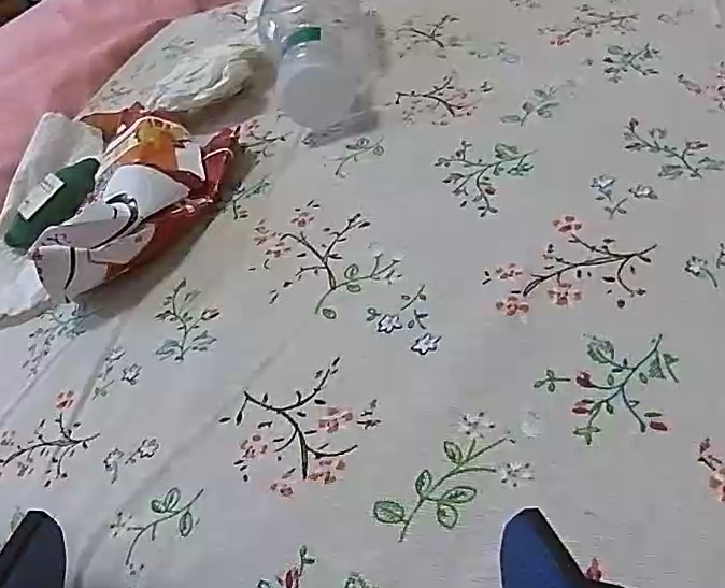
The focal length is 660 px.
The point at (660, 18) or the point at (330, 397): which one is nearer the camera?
the point at (330, 397)

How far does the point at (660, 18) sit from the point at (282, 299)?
27.1 centimeters

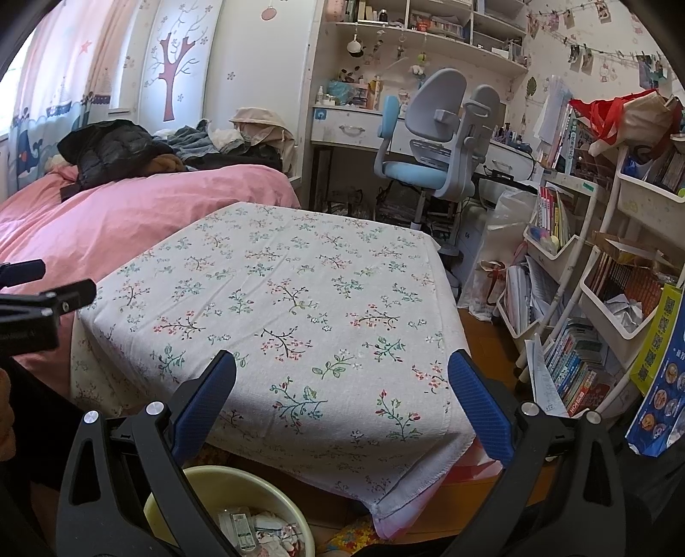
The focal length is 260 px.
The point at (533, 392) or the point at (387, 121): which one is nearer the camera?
the point at (533, 392)

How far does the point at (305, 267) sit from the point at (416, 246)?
24.9 centimeters

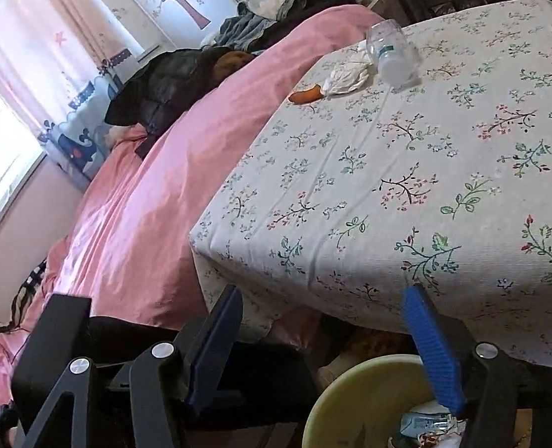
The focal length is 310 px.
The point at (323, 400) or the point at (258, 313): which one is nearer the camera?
the point at (323, 400)

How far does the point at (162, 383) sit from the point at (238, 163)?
44.6 centimeters

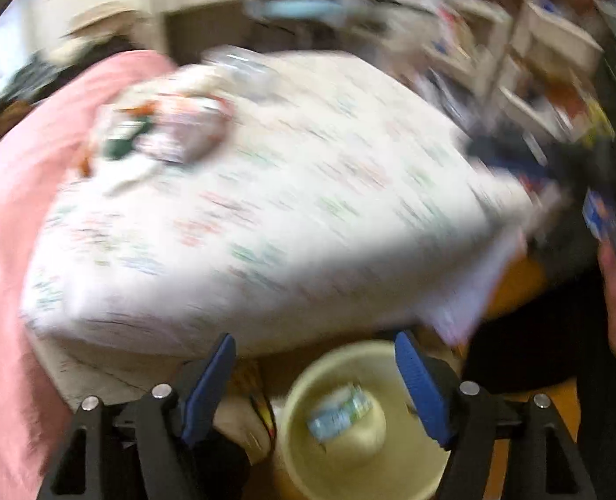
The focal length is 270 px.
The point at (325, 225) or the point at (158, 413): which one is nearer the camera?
the point at (158, 413)

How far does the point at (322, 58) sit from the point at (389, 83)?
17.3 centimeters

